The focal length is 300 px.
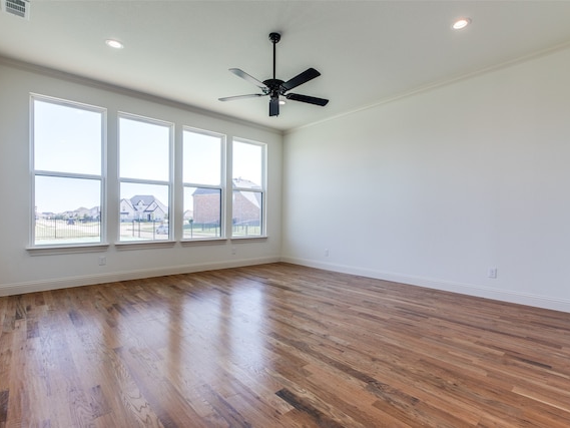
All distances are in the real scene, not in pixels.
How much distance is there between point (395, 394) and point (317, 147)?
4.90 m

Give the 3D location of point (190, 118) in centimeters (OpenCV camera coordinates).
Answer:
(-169, -171, 540)

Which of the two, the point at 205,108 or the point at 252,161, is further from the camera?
the point at 252,161

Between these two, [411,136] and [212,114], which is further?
[212,114]

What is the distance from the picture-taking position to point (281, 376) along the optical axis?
1963 mm

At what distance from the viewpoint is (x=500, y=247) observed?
369cm

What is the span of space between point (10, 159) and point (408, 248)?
556cm

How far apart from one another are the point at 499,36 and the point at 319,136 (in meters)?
3.31

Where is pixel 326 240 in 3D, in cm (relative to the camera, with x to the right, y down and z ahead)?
(81, 51, 582)

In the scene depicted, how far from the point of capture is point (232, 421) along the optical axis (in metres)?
1.54

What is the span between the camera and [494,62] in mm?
3605

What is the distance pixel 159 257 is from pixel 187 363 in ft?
10.8

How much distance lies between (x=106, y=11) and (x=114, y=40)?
1.62 feet

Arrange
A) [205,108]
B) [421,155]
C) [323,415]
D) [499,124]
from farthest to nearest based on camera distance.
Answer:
[205,108]
[421,155]
[499,124]
[323,415]

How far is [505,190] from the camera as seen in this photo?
12.0 ft

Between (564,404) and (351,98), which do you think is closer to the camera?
(564,404)

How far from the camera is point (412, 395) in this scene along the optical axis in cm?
175

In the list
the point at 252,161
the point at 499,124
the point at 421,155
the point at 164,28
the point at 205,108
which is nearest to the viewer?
the point at 164,28

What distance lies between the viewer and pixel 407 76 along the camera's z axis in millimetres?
4003

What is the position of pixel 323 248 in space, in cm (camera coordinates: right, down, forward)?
(75, 67, 588)

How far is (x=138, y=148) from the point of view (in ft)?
16.2

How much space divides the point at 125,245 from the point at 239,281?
1874mm

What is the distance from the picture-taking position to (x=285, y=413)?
1.60 metres
